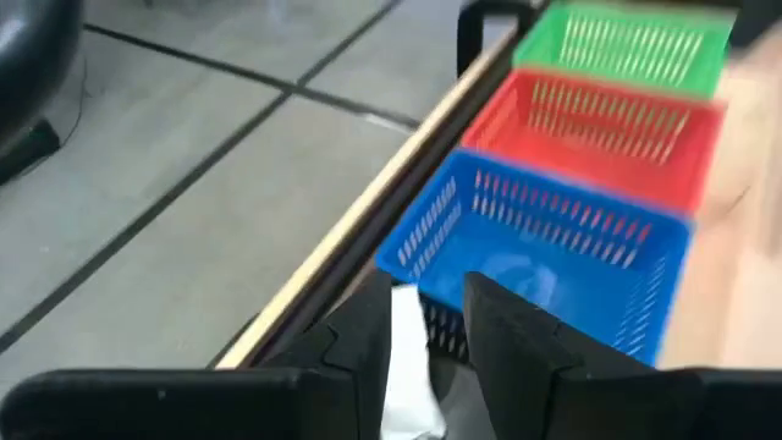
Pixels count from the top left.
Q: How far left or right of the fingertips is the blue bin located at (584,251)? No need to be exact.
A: right: 13 centimetres
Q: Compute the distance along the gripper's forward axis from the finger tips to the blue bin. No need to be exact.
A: around 16 centimetres
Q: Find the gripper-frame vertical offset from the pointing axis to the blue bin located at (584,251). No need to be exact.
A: down: 6 centimetres
